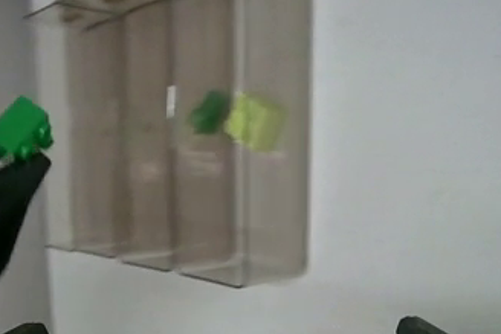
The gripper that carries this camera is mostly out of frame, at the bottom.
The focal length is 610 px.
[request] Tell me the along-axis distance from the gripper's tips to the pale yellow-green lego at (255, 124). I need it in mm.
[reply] 260 mm
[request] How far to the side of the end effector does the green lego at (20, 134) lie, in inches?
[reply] Left by 4.6 in
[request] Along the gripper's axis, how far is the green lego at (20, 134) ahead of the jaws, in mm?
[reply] 187 mm
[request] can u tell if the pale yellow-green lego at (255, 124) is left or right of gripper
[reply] Right
